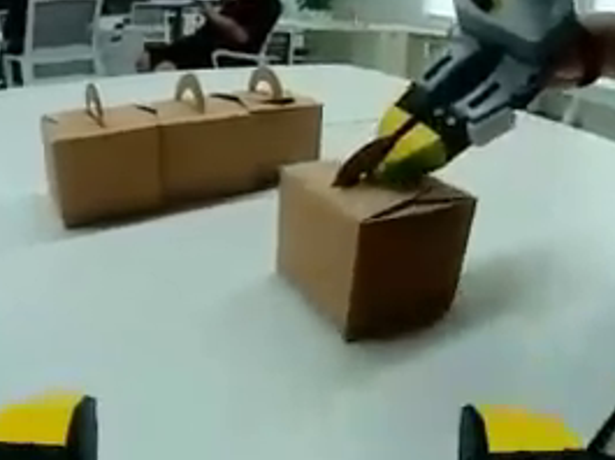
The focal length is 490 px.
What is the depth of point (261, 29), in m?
2.613
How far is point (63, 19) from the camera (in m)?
2.409
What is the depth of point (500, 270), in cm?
36.5
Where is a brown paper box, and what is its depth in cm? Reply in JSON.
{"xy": [372, 254], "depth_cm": 27.4}
